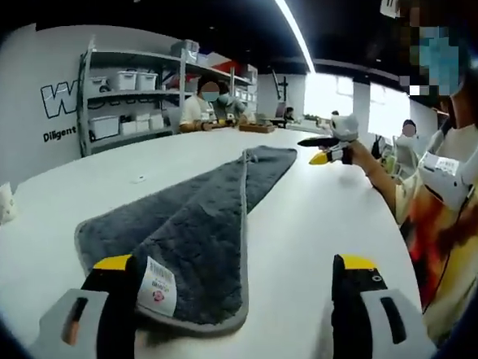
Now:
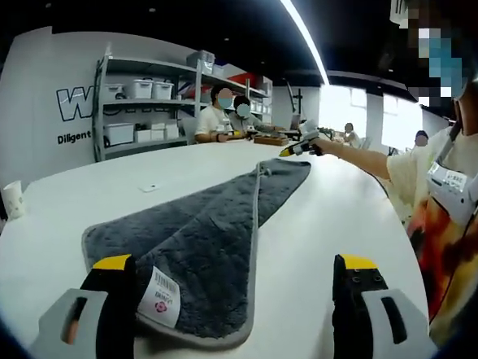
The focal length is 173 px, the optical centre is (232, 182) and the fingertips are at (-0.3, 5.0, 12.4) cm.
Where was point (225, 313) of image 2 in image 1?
[220, 298]
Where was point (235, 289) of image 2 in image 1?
[228, 274]
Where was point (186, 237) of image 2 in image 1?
[177, 225]
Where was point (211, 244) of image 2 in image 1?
[202, 231]
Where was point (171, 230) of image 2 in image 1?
[161, 220]
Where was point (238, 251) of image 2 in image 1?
[228, 237]
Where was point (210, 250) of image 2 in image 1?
[201, 237]
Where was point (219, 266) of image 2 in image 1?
[210, 253]
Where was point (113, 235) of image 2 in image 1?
[105, 228]
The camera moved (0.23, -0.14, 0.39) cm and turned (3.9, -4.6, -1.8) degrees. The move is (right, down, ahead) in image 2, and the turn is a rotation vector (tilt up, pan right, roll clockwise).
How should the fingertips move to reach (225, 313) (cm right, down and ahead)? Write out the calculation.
In image 1: (220, 298)
Lens distortion: too large to triangulate
Estimated depth ≈ 11.9 cm
Right of the camera ≈ -0.6 cm
Down from the camera ≈ 11.4 cm
Offset = (right, down, depth) − fingertips = (-0.6, 11.4, 11.9) − (-0.3, 5.0, 12.4) = (-0.3, 6.4, -0.5) cm
Would the fingertips close on that exact spot? no
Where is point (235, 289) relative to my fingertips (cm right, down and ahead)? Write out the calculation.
In image 1: (228, 274)
Lens distortion: too large to triangulate
Estimated depth ≈ 14.7 cm
Right of the camera ≈ 0.3 cm
Down from the camera ≈ 10.6 cm
Offset = (right, down, depth) − fingertips = (0.3, 10.6, 14.7) − (-0.3, 5.0, 12.4) = (0.6, 5.6, 2.3) cm
Would the fingertips close on that exact spot? no
